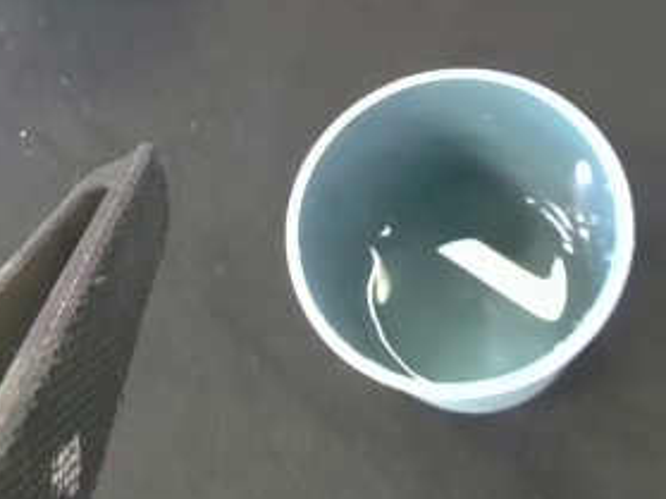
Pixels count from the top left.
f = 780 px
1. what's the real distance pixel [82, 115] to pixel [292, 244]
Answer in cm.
I'd say 17.4 cm.
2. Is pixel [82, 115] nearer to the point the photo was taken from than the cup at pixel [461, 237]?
nope
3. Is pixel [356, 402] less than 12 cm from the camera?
nope
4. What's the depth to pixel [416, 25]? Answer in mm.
Pixel [416, 25] sits about 286 mm away.
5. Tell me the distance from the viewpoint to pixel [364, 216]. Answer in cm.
Looks like 21.0 cm.
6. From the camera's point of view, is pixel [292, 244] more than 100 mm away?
yep
